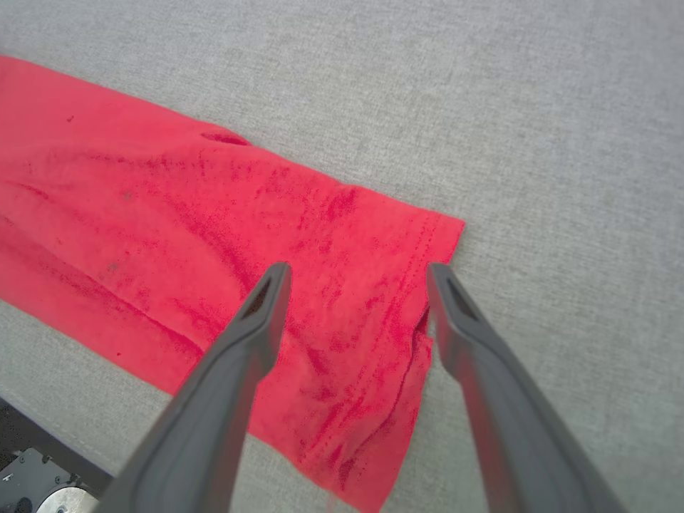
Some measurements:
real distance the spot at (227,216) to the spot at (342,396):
4.2 inches
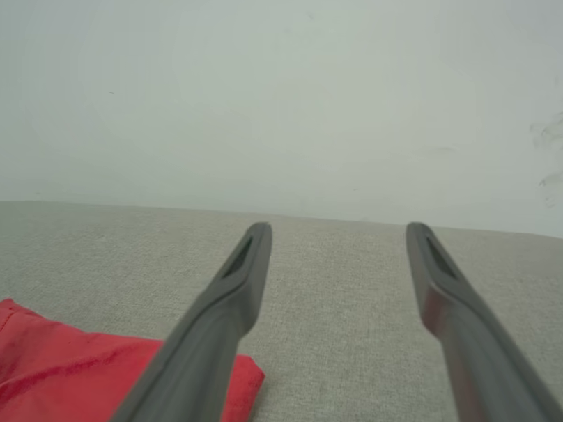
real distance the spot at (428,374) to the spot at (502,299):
5.1 inches
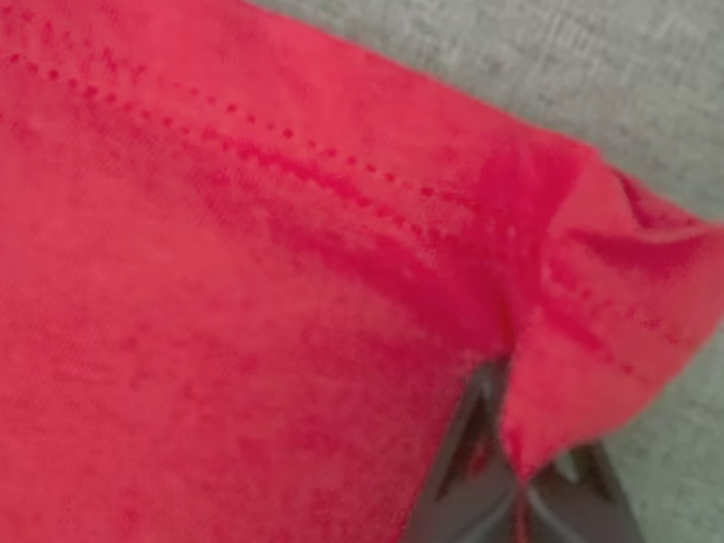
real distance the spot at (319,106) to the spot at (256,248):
0.9 inches
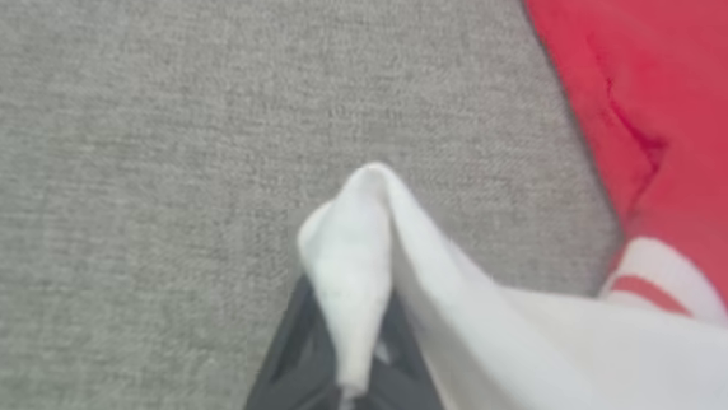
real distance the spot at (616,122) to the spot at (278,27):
3.1 inches
